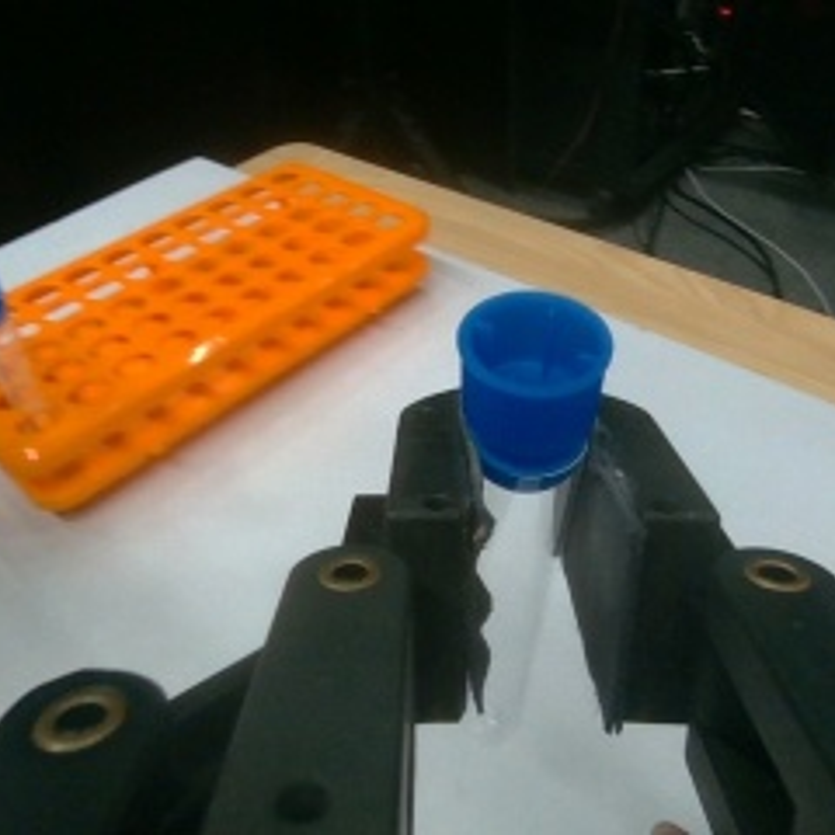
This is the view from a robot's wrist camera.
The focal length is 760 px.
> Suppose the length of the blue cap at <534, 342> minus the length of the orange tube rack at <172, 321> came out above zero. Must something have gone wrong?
yes
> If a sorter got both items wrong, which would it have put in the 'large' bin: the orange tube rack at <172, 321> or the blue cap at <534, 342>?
the blue cap
